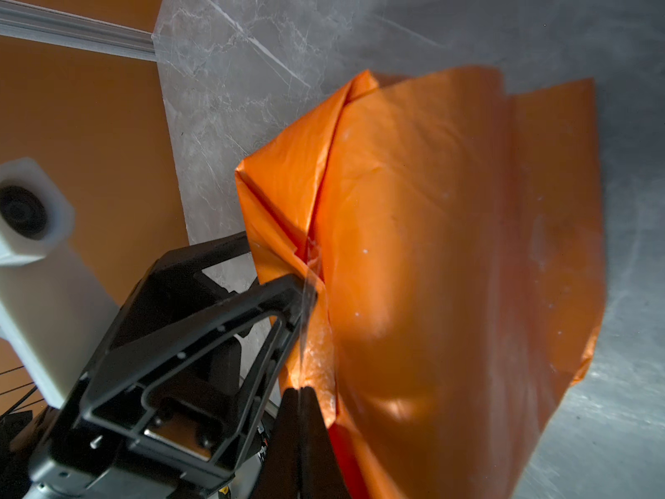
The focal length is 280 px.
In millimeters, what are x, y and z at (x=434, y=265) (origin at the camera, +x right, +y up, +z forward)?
(23, -3, 70)

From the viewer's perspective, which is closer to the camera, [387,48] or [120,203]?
[387,48]

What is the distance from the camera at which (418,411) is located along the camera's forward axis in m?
0.075

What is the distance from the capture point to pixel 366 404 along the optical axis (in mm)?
83

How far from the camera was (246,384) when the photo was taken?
11.2 cm

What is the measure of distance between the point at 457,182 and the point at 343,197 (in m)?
0.027

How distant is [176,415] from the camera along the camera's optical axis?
10.1cm

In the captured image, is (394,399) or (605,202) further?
(605,202)

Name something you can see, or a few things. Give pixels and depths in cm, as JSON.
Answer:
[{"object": "tape strip", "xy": [303, 345], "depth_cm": 10.6}]

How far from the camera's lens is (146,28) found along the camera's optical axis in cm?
58.3

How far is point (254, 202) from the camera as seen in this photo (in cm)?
11.0

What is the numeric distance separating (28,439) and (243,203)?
0.523ft

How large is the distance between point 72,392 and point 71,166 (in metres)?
0.648

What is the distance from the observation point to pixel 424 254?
6.9 cm

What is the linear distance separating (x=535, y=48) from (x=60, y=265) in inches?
9.49

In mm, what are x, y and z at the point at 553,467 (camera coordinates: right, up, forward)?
(125, -117, 182)

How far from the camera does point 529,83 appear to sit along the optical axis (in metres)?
0.154

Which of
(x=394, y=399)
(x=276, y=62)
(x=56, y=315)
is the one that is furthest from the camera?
(x=276, y=62)
